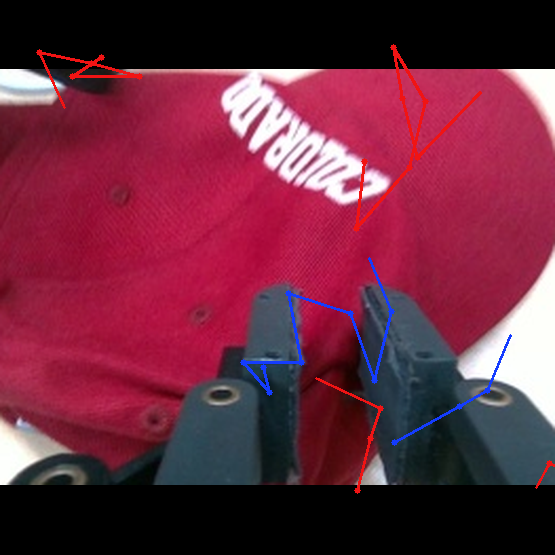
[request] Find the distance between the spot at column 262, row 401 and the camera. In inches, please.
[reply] It's about 2.9in away.
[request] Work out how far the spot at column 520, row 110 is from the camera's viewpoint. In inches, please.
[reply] The depth is 7.6in.
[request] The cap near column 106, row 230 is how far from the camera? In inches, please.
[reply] Somewhere near 6.5in.
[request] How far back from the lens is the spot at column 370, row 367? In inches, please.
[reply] 3.7in from the camera.
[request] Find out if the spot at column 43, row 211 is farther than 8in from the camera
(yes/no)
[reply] no
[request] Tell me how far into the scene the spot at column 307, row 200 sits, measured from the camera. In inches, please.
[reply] Roughly 5.8in.
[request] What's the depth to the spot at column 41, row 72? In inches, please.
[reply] 6.4in.
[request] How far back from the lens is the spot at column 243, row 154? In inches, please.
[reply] That's 6.8in.
